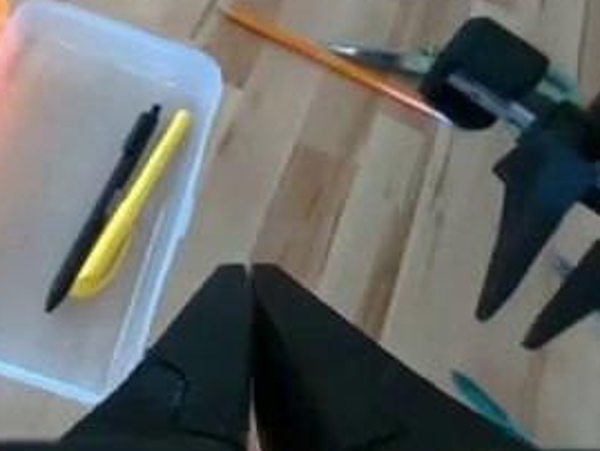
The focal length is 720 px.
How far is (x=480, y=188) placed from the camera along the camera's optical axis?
509 mm

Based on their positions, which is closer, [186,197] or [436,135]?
[186,197]

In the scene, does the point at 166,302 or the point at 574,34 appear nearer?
the point at 166,302

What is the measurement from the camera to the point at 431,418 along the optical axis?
66 millimetres

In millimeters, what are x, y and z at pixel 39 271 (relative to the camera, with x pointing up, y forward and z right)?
(-26, 385, -144)

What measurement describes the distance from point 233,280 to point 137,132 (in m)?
0.35

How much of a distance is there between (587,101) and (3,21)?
42.9 cm

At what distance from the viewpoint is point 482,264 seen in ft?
1.59

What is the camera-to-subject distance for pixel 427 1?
56.8cm

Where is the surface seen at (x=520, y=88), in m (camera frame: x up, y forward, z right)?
(0.060, 0.327, 0.094)

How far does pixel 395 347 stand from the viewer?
0.44 metres

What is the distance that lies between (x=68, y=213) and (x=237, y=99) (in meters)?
0.14

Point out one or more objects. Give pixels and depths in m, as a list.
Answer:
- black pen (108, 202): 0.410 m

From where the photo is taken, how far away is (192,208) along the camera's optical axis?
43.5 centimetres

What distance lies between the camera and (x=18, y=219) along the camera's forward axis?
0.39m

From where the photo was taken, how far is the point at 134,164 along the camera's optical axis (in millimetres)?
426

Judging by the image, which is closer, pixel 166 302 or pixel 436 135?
pixel 166 302
